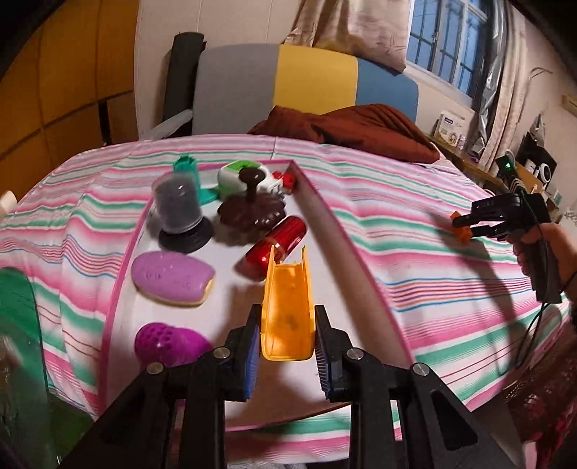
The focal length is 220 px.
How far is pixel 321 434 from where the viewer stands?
0.104m

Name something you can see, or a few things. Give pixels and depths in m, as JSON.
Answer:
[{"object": "white tray", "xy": [346, 252], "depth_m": 0.185}, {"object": "knob", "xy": [252, 210], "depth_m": 0.189}, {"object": "red cylinder", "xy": [287, 233], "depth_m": 0.189}]

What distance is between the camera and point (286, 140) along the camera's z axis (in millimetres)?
459

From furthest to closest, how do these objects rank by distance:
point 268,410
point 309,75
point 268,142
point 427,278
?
point 309,75
point 268,142
point 427,278
point 268,410

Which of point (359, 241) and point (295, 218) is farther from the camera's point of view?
point (359, 241)

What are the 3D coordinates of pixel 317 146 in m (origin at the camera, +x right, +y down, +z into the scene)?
(0.071, -0.241, 0.460)

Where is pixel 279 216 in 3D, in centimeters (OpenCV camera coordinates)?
(-0.6, -3.2, 19.8)

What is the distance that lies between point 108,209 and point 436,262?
446mm

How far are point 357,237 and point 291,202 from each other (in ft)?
0.294

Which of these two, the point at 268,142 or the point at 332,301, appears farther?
the point at 268,142

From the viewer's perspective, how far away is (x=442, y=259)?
228 mm

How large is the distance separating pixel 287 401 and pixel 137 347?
0.093 metres

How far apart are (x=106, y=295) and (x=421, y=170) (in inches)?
26.57

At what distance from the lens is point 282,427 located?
106 mm

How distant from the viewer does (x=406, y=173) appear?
0.436 m

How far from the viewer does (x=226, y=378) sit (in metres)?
0.067

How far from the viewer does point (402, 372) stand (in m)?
0.067

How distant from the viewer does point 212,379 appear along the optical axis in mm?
62
